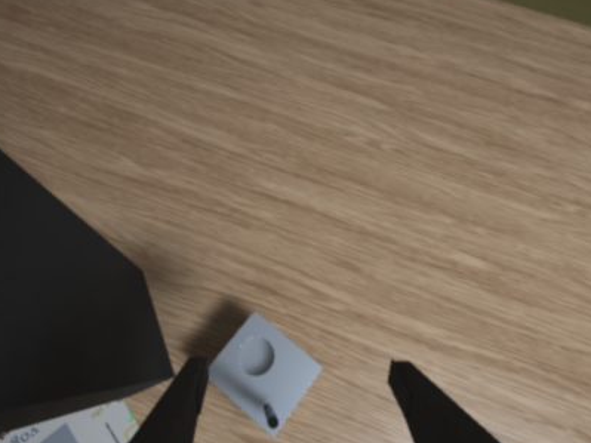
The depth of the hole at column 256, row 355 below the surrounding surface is 0.2 in.
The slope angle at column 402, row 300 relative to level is 0°.
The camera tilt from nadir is 25°.
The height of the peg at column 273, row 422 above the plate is 2.1 in.
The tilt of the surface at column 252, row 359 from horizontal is 0°.
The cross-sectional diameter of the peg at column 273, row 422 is 0.2 in.
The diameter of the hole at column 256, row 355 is 1.0 in.
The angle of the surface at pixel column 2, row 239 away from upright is 0°.
